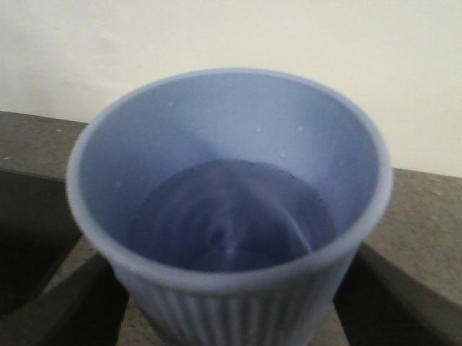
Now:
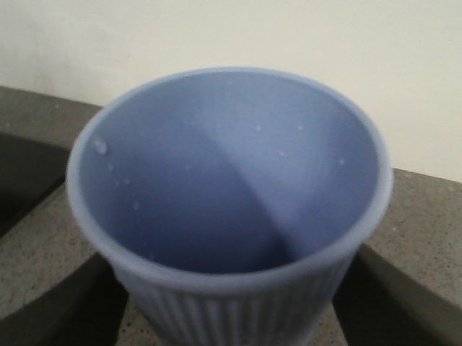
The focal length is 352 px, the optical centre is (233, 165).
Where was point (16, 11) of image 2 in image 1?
[3, 26]
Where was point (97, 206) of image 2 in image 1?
on the gripper
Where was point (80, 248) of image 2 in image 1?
hidden
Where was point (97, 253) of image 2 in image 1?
on the gripper
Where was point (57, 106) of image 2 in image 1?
[59, 129]
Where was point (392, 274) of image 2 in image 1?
on the gripper
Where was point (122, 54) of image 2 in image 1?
[131, 66]
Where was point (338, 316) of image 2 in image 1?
on the gripper
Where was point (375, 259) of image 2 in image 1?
on the gripper
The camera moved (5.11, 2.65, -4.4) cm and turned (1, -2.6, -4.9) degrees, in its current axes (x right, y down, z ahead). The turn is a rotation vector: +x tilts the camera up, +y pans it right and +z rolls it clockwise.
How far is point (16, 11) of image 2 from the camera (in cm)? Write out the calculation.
Same point in image 1: (3, 26)
Lens distortion: small
With the camera's turn undone = (3, 26) rotated by (-1, 2.6, 4.9) degrees = (38, 19)
Parallax in x = 38 − 16 = 22 px
Pixels from centre = 38 − 233 = -195 px
Depth = (focal length × move right − pixels from centre × move ahead) ÷ parallax = (352 × 5.11 − (-195) × (-4.4)) ÷ 22 = (1798.72 − 858) ÷ 22 = 940.72 ÷ 22 = 42.8 cm
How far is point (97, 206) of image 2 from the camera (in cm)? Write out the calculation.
Same point in image 1: it moves with the camera, so can't triangulate
Depth ≈ 9.4 cm
